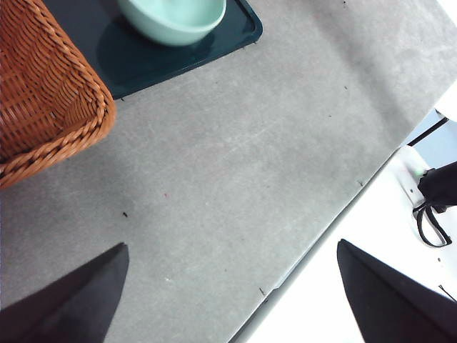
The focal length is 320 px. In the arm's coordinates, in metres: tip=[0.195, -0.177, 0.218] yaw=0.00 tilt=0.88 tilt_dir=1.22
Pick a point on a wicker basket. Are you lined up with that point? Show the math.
Wicker basket: at (58, 110)
Where the gripper would land if lowered vertically: (148, 296)
Error right in the picture ≈ -0.101 m
Error up in the picture ≈ 0.151 m
Picture right, in the arm's axes = (cos(yaw), sin(yaw)) = (cos(0.00), sin(0.00)) = (1.000, 0.000)
Picture up, in the arm's axes = (-sin(yaw), cos(yaw)) = (0.000, 1.000)
Move = error right · picture right + error up · picture up = -0.101 · (1.000, 0.000) + 0.151 · (0.000, 1.000) = (-0.101, 0.151) m
Target = tip + move = (0.195, -0.177) + (-0.101, 0.151) = (0.094, -0.026) m
Length of the move = √((-0.101)² + 0.151²) = 0.182 m
Lined up (within 0.02 m)? 0.182 ≥ 0.02, so no
